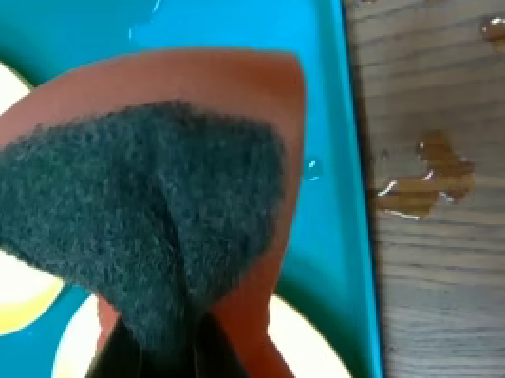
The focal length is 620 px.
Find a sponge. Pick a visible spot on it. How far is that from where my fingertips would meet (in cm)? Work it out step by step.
Where the fingertips would meet: pixel (164, 345), depth: about 9.5 cm
Sponge: pixel (126, 198), depth: about 8.8 cm
Ahead = object depth - fingertip depth = 8.8 - 9.5 = -0.7 cm
Right of the fingertips: about -0.5 cm
Down from the fingertips: about -2.4 cm
Distance = sqrt(ahead^2 + right^2 + down^2) = sqrt((-0.7)^2 + (-0.5)^2 + (-2.4)^2) = 2.5 cm
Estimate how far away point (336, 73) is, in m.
0.286
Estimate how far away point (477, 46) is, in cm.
26.8
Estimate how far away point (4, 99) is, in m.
0.369
